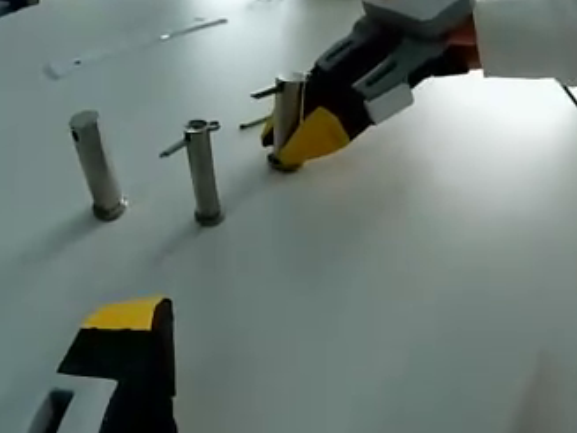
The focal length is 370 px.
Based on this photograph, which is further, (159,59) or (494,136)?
(159,59)

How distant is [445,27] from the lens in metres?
0.210

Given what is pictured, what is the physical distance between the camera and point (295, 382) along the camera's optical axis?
15.6cm

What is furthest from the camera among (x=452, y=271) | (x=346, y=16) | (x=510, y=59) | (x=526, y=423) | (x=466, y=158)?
(x=346, y=16)

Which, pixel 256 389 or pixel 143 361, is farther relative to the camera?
pixel 256 389

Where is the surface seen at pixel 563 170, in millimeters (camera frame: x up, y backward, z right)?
(32, -269, 245)

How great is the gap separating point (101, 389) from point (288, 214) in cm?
15.0

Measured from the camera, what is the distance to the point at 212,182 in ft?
0.676

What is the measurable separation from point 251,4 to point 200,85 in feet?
1.223

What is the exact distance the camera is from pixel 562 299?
17.6 cm

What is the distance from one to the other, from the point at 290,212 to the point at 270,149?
0.069 m

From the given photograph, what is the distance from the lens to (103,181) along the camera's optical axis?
205 millimetres

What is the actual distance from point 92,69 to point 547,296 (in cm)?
49.4

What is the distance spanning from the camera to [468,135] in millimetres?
307

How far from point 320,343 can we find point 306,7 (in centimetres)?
63.5

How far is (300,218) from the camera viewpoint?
0.229 metres

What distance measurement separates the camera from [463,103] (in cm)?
35.3

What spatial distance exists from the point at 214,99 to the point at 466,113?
25.3 cm

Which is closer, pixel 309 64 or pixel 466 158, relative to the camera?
pixel 466 158

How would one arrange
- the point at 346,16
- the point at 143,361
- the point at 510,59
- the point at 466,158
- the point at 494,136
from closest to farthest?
the point at 143,361 → the point at 510,59 → the point at 466,158 → the point at 494,136 → the point at 346,16

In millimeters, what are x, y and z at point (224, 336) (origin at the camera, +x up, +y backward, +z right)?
(-58, -172, -32)

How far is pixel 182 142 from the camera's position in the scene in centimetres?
18.3

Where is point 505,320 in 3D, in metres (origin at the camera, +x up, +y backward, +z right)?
(-0.061, -0.171, 0.111)
